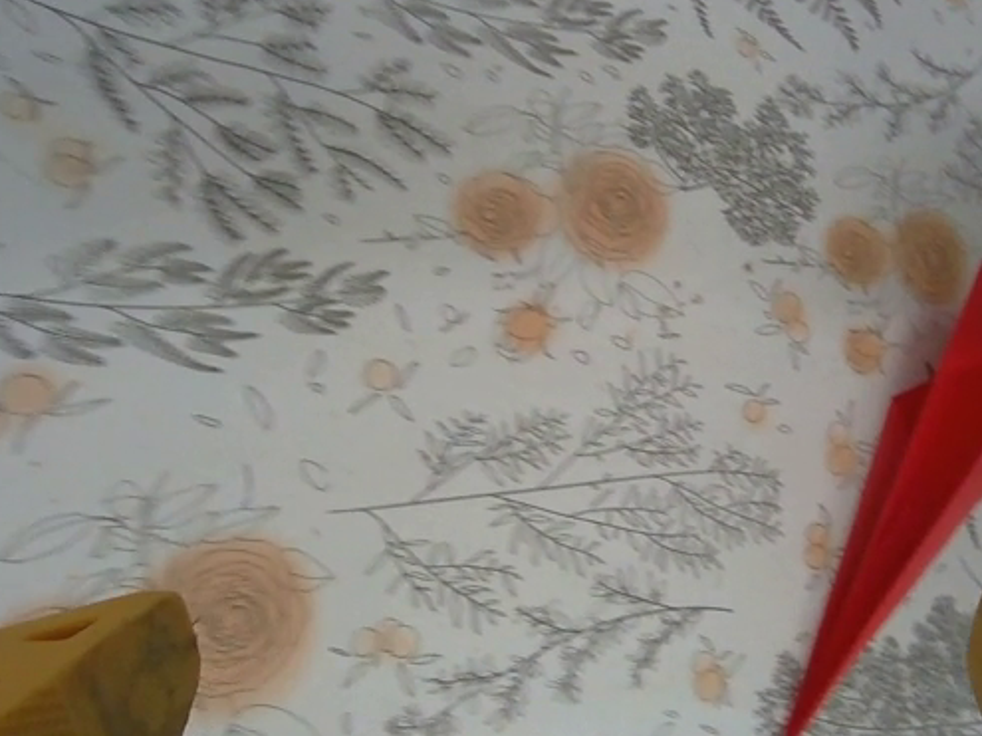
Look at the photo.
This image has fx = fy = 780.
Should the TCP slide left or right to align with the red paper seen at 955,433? Right
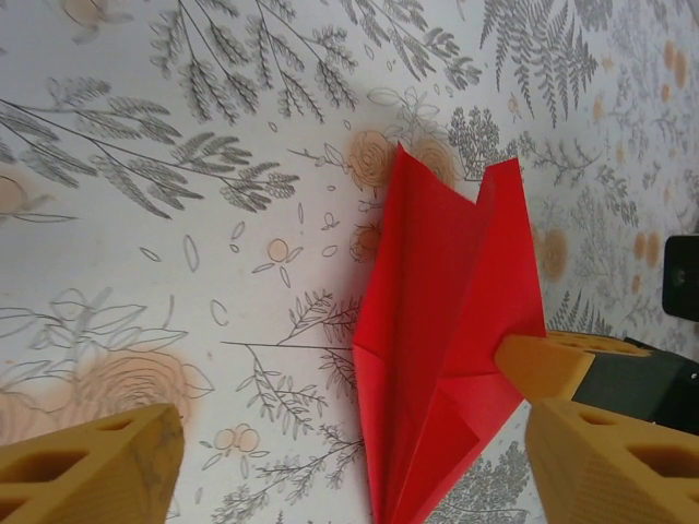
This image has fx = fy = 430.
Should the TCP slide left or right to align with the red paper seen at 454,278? Right
